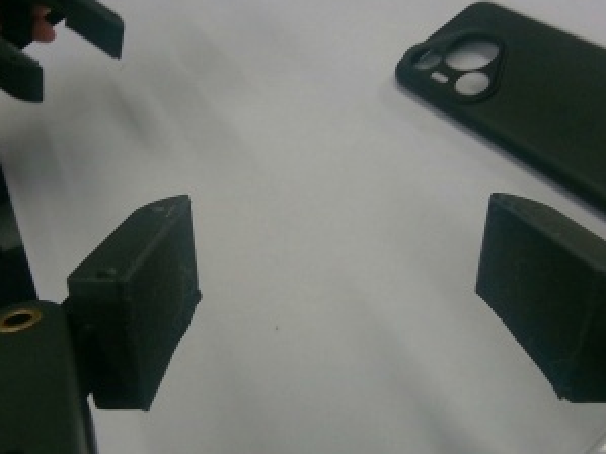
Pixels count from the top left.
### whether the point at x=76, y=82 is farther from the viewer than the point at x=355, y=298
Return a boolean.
True

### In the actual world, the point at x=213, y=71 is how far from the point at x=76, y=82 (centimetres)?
Approximately 15.2 centimeters.

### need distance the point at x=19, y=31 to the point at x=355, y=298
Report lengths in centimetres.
Approximately 27.3 centimeters.

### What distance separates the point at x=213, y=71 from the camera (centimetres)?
Approximately 34.2 centimeters.

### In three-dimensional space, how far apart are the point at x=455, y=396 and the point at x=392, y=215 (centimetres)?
Approximately 9.1 centimeters.

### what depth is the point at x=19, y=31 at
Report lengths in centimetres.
Approximately 28.5 centimeters.

